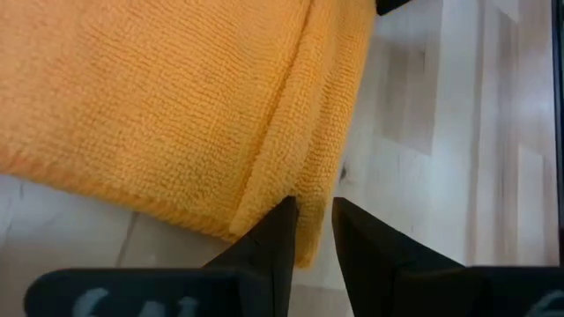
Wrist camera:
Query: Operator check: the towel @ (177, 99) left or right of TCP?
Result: Left.
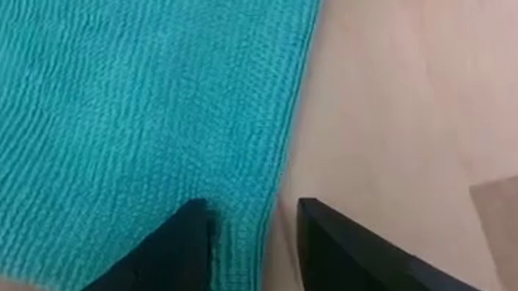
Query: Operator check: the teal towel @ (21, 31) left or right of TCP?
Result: Left.
